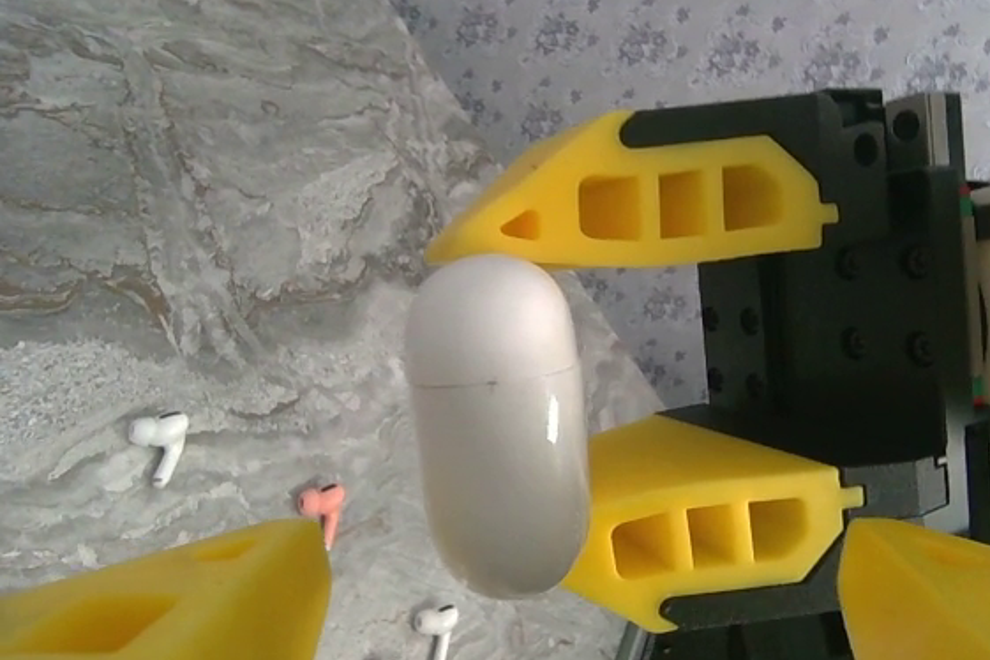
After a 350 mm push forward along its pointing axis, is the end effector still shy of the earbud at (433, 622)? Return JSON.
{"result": false}
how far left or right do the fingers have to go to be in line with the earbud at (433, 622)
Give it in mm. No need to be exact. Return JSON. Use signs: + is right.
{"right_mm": -78}
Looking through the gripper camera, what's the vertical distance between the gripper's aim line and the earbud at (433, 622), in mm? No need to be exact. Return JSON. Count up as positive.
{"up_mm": -241}
